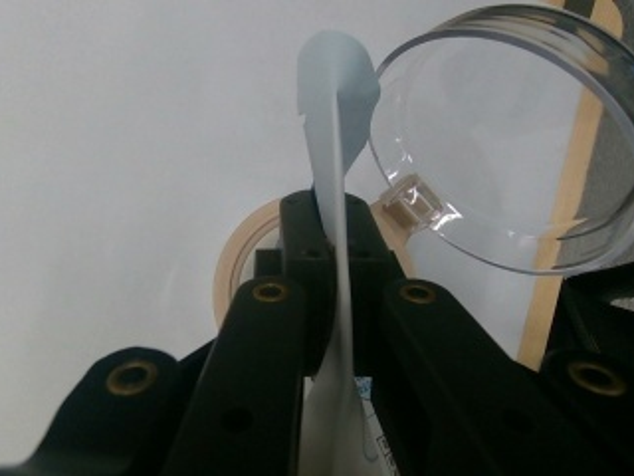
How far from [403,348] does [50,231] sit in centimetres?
24.5

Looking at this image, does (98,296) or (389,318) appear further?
(98,296)

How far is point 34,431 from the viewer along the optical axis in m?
0.23

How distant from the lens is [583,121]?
296mm

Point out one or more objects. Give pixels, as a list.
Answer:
- clear round dish (518, 139)
- packet (331, 129)

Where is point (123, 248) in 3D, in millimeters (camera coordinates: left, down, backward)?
(115, 6, -248)

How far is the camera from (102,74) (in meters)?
0.26

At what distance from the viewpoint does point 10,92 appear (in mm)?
249

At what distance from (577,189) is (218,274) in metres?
0.25

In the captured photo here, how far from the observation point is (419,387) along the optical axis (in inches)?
2.50

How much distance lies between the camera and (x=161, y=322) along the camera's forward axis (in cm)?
24.6

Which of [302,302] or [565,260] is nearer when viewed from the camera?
[302,302]

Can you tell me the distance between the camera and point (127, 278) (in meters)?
0.25

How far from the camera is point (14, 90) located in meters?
0.25

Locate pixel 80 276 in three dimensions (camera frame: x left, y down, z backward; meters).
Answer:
(0.139, 0.023, -0.243)

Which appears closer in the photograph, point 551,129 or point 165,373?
point 165,373

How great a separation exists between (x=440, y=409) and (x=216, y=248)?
0.21 metres
